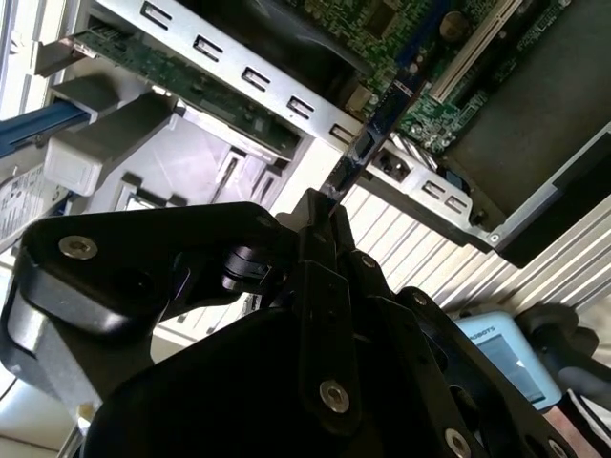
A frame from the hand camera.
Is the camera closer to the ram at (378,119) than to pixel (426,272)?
Yes.
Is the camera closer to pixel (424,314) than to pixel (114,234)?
No.
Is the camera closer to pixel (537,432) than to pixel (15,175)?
Yes.
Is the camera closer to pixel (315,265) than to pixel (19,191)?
Yes.
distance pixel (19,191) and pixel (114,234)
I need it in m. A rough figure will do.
Around 0.25 m.
